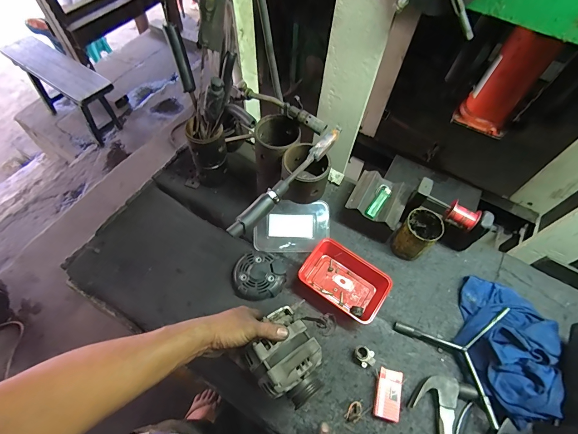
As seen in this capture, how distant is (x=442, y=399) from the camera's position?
0.564m

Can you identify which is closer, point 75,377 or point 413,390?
point 75,377

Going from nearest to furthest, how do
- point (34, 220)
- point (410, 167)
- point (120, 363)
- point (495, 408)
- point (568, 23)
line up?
point (120, 363) < point (568, 23) < point (495, 408) < point (410, 167) < point (34, 220)

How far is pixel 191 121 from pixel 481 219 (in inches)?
25.12

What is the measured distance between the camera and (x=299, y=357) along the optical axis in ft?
1.509

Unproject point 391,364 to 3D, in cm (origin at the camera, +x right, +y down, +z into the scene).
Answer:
(20.4, 29.3, 61.6)

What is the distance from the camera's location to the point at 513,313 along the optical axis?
25.12 inches

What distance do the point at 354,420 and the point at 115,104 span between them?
2.706 meters

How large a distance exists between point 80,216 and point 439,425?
187.6 cm

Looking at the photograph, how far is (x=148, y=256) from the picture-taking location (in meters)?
0.711

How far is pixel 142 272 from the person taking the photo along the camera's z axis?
693 mm

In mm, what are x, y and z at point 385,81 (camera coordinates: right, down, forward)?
(315, -441, 1006)

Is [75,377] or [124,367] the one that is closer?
[75,377]

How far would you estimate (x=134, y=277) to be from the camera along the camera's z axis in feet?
2.248

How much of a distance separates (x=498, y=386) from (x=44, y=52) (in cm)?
278.9

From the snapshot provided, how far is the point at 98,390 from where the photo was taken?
36.1 centimetres

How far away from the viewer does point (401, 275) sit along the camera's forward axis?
703 mm

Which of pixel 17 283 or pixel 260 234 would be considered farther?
pixel 17 283

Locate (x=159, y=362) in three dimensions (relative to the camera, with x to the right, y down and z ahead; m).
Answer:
(-0.175, 0.197, 0.417)

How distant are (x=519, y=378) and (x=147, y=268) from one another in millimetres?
757

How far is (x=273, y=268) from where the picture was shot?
0.672 metres

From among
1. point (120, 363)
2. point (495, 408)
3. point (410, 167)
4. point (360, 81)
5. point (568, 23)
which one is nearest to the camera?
point (120, 363)

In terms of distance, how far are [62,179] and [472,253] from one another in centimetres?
241.2
